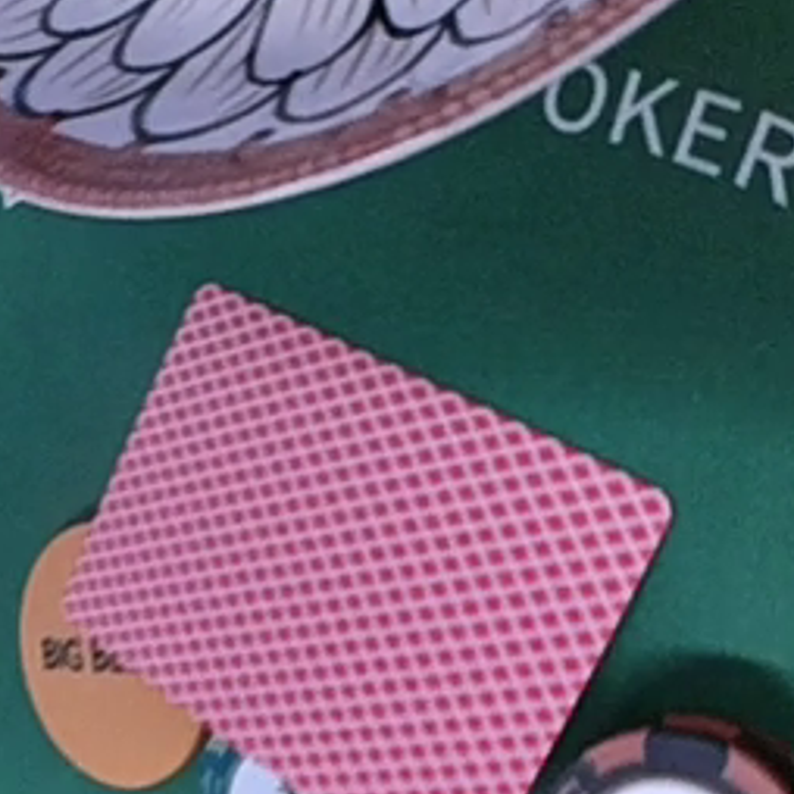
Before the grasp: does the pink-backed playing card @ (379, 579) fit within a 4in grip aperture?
yes
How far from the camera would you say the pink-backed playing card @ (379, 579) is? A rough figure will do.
roughly 6in
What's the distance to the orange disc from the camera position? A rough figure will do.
roughly 7in
